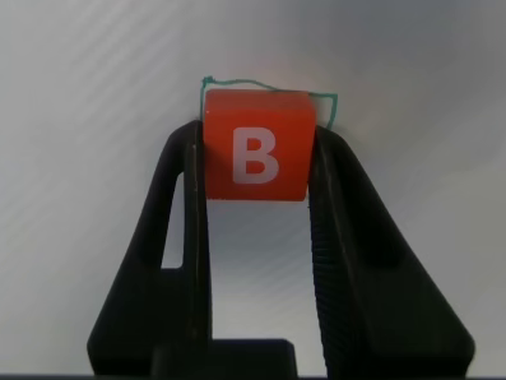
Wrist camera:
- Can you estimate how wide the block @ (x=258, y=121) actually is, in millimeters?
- It's about 29 mm across.
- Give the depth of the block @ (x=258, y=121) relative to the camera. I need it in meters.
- Estimated at 0.111 m.
